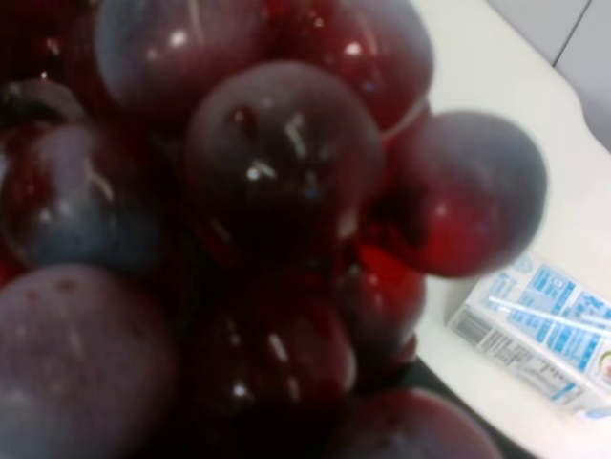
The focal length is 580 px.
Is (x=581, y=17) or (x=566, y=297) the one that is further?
(x=581, y=17)

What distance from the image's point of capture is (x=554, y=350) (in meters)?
0.31

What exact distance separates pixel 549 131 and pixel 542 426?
216 millimetres

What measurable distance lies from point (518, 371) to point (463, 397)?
3.4 cm

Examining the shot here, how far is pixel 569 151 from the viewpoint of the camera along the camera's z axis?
0.43m

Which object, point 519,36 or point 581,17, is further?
point 519,36

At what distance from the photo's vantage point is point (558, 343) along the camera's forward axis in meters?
0.31

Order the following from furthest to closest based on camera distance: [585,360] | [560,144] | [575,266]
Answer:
[560,144]
[575,266]
[585,360]

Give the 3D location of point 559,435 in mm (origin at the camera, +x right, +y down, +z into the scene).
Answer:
(139, 108, 330)

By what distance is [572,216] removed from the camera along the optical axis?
397 mm

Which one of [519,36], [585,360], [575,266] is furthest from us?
[519,36]

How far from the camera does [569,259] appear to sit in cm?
37.8

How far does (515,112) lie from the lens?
44.1 cm

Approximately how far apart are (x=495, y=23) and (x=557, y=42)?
62mm

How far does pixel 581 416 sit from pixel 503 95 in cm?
24.2

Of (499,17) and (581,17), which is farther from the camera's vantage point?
(499,17)

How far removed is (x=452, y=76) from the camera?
0.45 meters

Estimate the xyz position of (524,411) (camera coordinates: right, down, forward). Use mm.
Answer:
(120, 95, 332)

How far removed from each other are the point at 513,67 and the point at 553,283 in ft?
0.71

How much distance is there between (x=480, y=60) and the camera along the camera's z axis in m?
0.47

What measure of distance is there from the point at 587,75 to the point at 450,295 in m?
0.21

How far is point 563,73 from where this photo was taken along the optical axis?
1.491 feet

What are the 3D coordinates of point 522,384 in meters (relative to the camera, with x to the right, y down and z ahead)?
(0.120, 0.081, 0.335)
